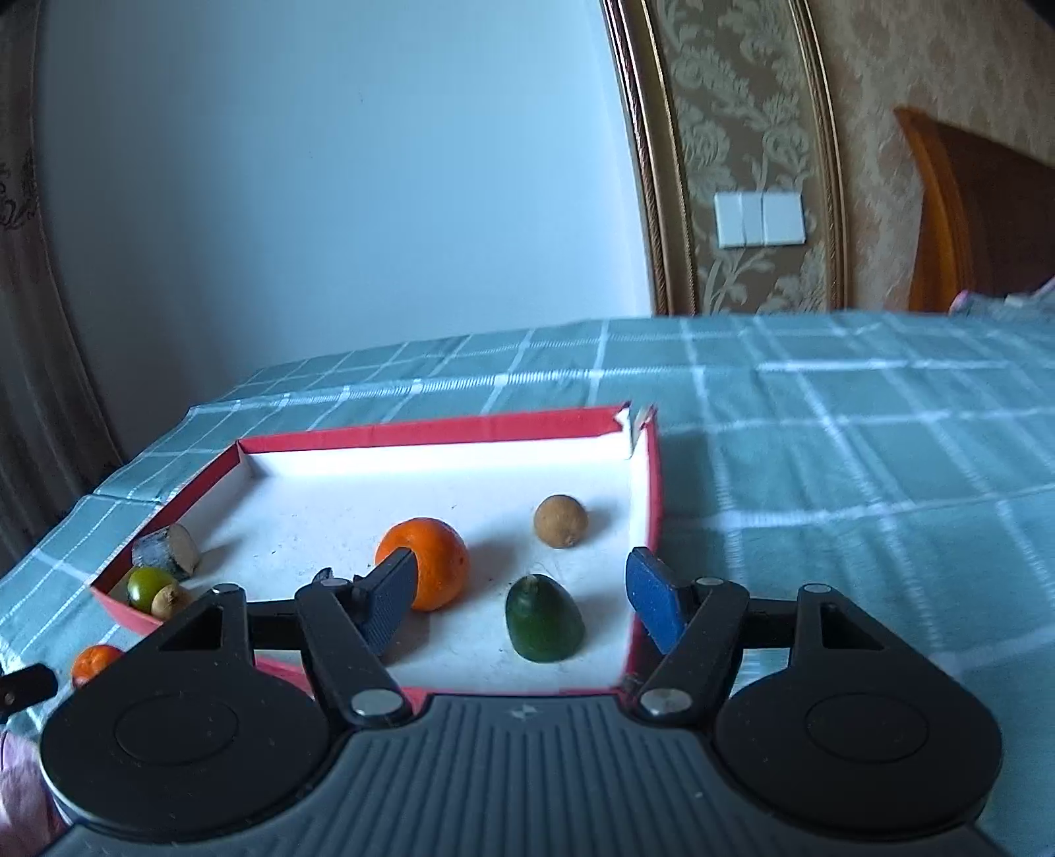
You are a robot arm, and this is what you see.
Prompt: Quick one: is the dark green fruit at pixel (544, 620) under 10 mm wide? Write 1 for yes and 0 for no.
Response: 0

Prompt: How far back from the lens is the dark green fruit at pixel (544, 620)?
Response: Its depth is about 6.8 in.

